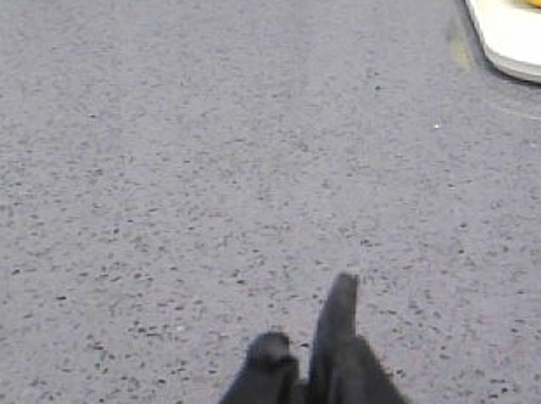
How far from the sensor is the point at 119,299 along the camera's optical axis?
263mm

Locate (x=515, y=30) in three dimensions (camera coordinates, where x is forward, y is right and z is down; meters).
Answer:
(0.551, 0.159, -0.112)

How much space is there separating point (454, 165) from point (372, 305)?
11.6cm

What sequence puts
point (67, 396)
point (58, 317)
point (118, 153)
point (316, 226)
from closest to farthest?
point (67, 396) → point (58, 317) → point (316, 226) → point (118, 153)

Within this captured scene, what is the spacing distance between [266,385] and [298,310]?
0.159 meters

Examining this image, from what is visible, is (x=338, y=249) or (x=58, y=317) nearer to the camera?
(x=58, y=317)

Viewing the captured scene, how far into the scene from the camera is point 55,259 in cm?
28.2

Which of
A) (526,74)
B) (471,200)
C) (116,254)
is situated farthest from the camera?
(526,74)

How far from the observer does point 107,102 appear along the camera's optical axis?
40.9 centimetres

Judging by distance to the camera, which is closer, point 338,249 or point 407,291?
point 407,291

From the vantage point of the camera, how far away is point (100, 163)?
34.8 centimetres

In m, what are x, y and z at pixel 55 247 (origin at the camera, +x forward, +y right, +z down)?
(0.289, -0.071, 0.015)

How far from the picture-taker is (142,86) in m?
0.430

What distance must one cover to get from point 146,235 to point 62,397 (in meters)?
0.085

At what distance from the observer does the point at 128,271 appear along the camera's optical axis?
0.911ft

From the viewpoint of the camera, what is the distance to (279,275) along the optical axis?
27.8 cm

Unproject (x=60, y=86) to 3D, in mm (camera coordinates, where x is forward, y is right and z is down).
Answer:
(424, -102, -56)

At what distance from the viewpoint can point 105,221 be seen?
0.306 meters

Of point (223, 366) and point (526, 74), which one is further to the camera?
point (526, 74)

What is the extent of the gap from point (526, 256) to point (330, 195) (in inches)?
3.08

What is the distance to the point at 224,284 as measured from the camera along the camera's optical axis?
0.893 ft

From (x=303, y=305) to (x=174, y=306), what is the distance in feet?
0.129

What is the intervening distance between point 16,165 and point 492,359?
0.657ft
